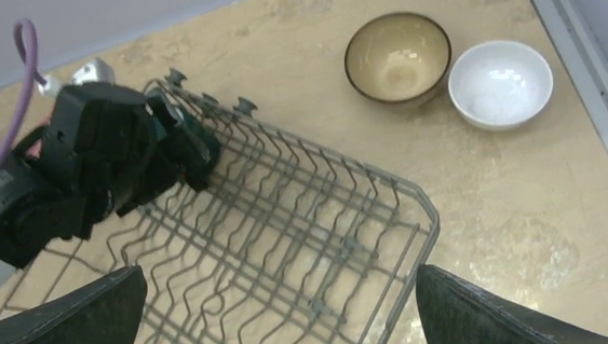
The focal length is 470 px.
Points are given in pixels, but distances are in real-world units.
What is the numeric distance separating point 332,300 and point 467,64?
327 millimetres

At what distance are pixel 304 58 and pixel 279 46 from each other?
49 millimetres

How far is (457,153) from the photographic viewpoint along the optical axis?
583 millimetres

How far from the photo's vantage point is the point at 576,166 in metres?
0.541

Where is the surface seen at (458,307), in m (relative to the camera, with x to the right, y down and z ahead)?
(0.036, 0.032, 0.112)

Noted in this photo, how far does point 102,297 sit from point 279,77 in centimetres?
61.0

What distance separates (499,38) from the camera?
0.620 metres

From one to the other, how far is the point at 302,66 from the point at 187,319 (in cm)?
38.8

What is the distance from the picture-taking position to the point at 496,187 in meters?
0.557

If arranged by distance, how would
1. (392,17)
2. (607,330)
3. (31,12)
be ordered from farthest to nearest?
(31,12) → (392,17) → (607,330)

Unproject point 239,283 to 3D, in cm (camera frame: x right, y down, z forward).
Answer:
(-8.4, 14.2, 60.0)

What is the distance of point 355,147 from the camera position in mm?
623

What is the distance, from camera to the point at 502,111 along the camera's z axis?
572 millimetres

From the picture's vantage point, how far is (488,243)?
0.538 metres

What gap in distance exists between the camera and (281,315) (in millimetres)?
570

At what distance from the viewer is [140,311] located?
14.0 centimetres

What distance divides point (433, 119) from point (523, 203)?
0.484ft

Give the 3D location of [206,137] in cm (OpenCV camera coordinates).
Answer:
(-13.5, -4.8, 64.4)

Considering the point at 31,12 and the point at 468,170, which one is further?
the point at 31,12

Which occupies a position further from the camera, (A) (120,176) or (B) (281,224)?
(B) (281,224)

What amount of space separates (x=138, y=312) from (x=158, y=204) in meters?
0.562

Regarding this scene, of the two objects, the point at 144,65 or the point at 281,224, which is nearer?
the point at 281,224

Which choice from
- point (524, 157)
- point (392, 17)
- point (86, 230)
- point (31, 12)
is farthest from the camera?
point (31, 12)
